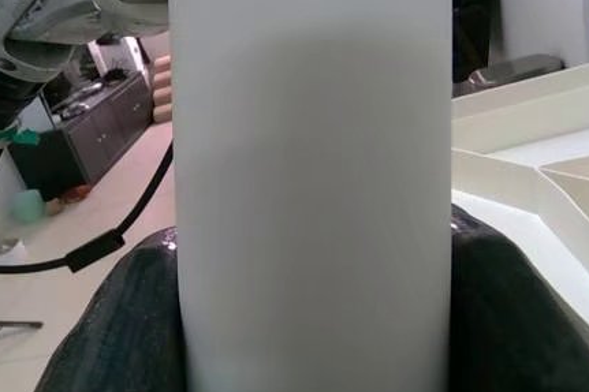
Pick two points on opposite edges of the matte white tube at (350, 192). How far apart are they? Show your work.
True span ≈ 3.2 cm
Opposite edges: (178, 192), (448, 192)
Apparent span = 448 - 178 = 270 px
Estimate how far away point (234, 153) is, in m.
0.06
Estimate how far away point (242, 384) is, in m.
0.06
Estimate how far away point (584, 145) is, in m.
0.46
